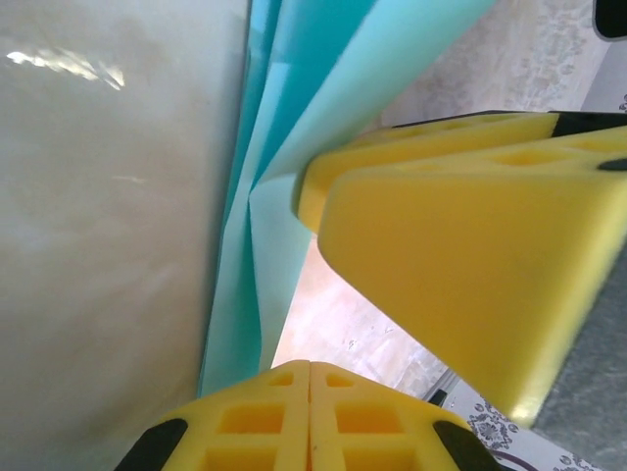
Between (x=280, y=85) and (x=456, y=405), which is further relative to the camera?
(x=456, y=405)

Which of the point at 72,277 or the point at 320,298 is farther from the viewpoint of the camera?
the point at 320,298

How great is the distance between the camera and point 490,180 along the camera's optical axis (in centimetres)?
4.5

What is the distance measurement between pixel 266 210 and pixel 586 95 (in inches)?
21.77

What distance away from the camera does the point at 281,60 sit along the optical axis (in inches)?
2.54

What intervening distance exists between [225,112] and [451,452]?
62 millimetres

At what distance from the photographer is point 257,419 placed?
0.071 m

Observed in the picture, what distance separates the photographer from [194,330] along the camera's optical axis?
3.10 inches

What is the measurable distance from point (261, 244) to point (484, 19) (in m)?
0.116

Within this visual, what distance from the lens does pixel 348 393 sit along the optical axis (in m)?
0.072

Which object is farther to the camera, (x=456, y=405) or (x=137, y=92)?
(x=456, y=405)

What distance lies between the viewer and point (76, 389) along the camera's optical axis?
0.062 meters

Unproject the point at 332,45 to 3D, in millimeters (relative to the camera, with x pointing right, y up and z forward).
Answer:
(4, 34, 67)

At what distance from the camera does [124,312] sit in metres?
0.064

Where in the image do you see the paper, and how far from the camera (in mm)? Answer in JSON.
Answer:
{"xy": [260, 255], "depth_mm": 80}

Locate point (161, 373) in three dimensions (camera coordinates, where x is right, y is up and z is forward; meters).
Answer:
(-0.029, -0.027, 0.076)

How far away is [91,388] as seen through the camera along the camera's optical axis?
6.4 cm
